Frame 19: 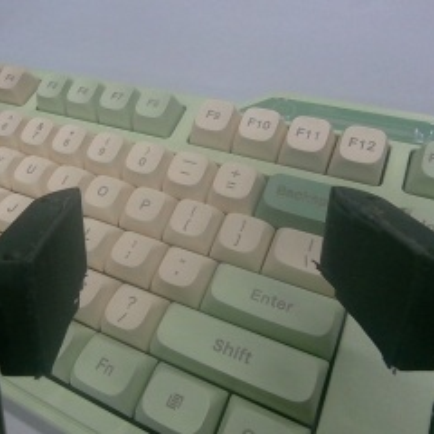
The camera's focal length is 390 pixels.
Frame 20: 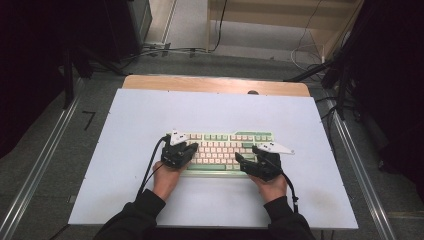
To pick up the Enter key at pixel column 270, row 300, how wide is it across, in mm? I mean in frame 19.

16 mm

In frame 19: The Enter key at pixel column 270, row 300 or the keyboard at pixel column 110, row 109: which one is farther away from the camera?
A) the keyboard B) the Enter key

A

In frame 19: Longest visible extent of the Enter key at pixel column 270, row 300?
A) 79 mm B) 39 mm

B

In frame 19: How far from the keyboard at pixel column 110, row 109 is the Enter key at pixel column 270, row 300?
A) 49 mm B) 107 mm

B

